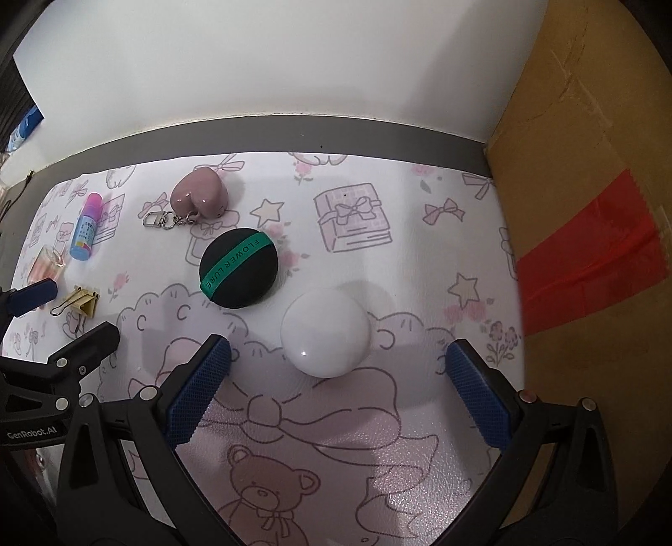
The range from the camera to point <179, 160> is 17.1 cm.
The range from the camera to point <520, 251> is 13.1 cm.
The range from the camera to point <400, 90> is 16.0 cm.
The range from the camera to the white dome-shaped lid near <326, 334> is 9.6 cm.
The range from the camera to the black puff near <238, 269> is 12.0 cm.
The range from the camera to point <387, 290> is 13.2 cm.
